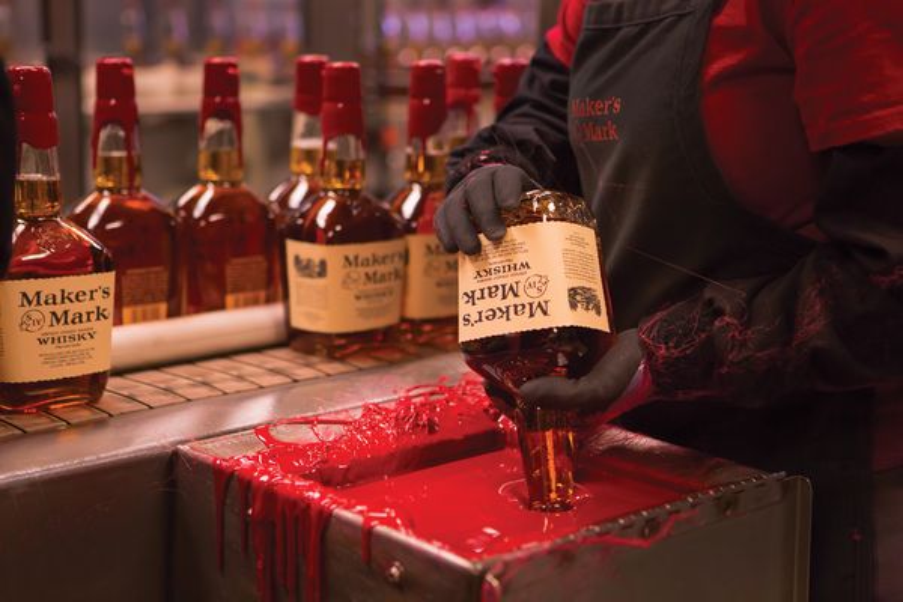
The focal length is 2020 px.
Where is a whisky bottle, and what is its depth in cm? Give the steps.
Pixel: (538, 322)
Opposite edges: (538, 190), (541, 509)
Size in pixels = √((541 − 538)² + (509 − 190)²) = 319 px
Actual size ≈ 25.5 cm
Distance = focal length × actual size / size in pixels = 2020 × 25.5 / 319 = 161.5 cm
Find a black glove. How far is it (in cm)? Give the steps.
Pixel: (598, 384)
Opposite edges: (527, 404), (643, 369)
Size in pixels = √((643 − 527)² + (404 − 369)²) = 121 px
Actual size ≈ 9.8 cm
Distance = focal length × actual size / size in pixels = 2020 × 9.8 / 121 = 163.6 cm
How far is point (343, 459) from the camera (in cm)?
174.9
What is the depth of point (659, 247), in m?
1.83
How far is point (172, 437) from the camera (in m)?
1.79
